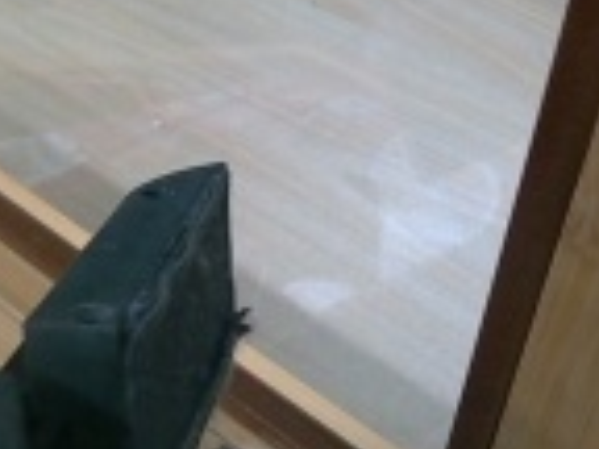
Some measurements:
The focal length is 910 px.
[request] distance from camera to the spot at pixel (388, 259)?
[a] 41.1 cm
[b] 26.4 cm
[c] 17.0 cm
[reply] [b]
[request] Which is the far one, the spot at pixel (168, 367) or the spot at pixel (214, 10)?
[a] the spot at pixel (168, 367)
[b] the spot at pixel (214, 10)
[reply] [b]
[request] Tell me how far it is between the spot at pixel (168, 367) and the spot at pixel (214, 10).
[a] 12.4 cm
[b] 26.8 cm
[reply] [b]
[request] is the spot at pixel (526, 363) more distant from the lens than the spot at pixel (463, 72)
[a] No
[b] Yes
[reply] [a]
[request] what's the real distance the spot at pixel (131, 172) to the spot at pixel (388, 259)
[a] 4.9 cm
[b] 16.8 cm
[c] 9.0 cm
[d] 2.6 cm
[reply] [c]
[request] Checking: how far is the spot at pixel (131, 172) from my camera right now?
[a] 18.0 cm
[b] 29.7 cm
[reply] [b]
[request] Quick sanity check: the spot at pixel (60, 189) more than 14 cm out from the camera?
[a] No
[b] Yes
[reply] [b]
